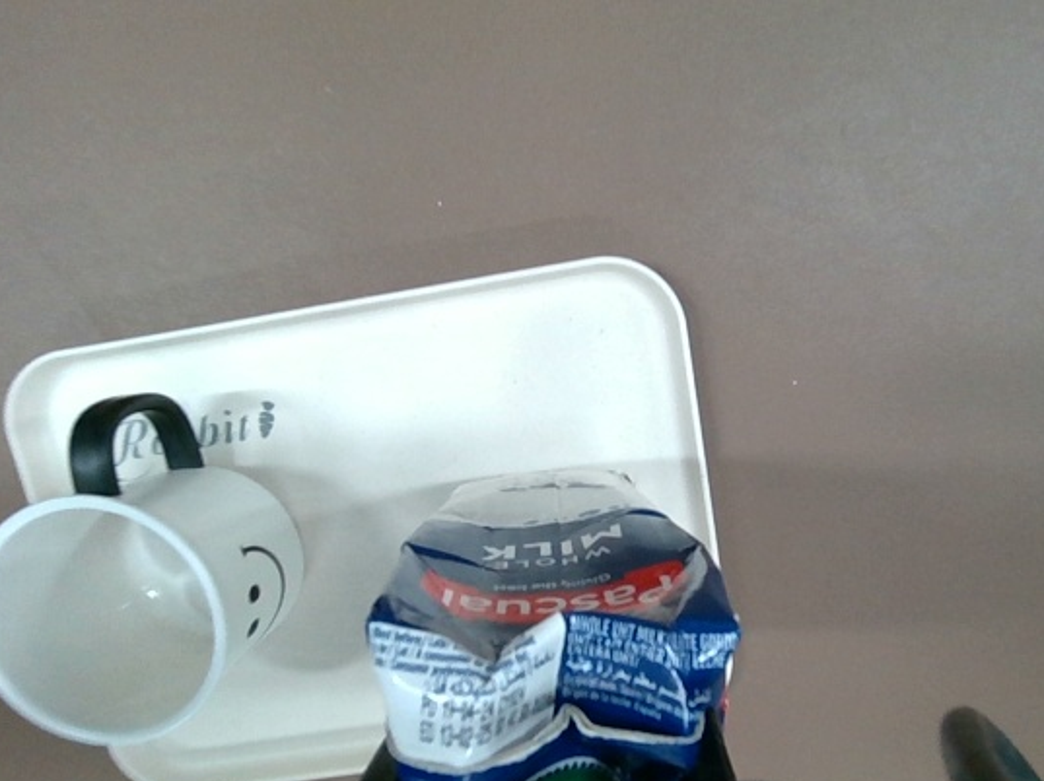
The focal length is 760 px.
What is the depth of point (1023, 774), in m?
0.098
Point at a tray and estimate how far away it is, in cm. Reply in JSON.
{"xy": [364, 407], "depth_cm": 33.8}
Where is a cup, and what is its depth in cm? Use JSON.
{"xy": [123, 597], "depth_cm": 33.4}
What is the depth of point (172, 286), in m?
0.334
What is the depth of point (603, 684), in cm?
13.0
